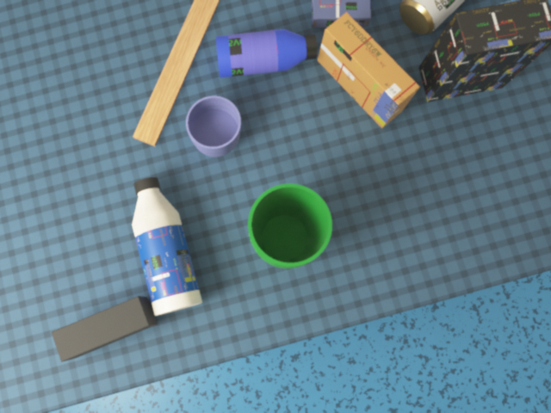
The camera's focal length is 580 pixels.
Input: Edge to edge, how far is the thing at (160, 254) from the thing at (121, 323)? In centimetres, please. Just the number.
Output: 0.5
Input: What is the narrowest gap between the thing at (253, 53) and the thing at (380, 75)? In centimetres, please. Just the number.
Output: 0.4
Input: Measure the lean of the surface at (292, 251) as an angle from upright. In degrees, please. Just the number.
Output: 89
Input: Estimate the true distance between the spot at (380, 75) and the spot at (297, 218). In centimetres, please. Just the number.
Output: 19.0
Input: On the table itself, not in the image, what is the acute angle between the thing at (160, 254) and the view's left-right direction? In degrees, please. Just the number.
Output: 74
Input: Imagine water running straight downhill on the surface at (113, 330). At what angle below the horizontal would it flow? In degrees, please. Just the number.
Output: 0
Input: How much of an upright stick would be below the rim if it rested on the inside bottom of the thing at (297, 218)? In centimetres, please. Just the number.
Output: 10.7
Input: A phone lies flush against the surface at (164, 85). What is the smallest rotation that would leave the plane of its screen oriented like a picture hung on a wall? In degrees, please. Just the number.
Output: 90
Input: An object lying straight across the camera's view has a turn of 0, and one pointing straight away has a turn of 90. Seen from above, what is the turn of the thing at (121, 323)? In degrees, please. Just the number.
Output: 23
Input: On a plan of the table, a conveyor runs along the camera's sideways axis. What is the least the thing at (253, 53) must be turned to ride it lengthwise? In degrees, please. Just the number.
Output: 6
